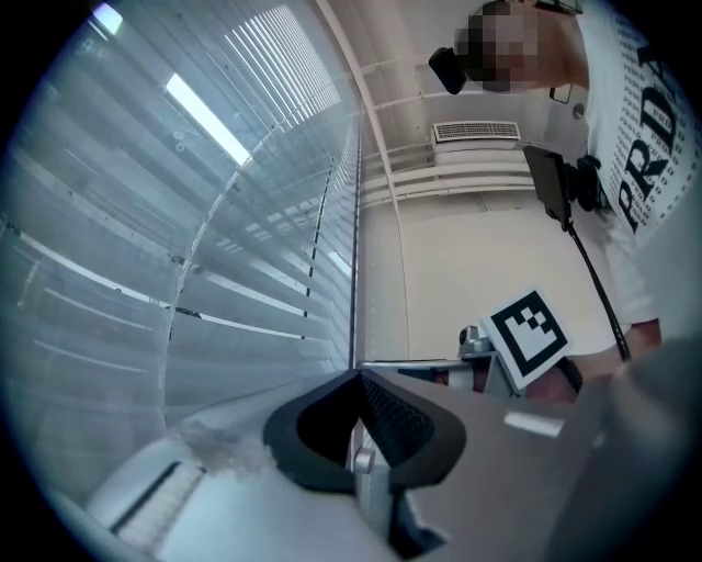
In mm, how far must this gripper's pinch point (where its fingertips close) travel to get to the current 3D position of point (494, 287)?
1726

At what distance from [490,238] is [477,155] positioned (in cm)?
87.7

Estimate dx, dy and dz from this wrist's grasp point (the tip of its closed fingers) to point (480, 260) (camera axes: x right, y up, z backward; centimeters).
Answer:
(122.8, 27.0, -128.3)

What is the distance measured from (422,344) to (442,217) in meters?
1.39

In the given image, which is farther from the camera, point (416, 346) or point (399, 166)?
point (399, 166)

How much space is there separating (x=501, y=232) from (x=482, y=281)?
68.9 centimetres

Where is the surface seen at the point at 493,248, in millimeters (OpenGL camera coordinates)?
(1413, 350, -1392)

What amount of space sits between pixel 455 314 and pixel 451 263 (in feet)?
1.62

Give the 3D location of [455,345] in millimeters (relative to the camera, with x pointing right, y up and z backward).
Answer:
(847, -528, -1223)

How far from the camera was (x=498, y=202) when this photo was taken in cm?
155.3

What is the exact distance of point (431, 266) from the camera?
152.6cm

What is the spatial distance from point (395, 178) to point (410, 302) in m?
1.20

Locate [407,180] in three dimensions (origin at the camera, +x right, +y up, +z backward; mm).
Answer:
(524, 1027, -1467)

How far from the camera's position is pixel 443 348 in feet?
4.09

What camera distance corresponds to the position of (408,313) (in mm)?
1432

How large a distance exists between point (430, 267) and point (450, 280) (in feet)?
0.74

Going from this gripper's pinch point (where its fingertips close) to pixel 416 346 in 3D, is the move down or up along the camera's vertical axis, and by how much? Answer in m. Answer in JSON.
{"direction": "down", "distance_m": 0.491}

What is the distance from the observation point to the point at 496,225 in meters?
1.46

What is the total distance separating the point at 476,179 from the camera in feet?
4.34

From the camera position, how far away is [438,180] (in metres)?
1.42

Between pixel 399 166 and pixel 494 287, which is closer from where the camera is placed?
pixel 494 287

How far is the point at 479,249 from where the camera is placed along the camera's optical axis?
143.4 centimetres

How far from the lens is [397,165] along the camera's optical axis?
5.474 ft
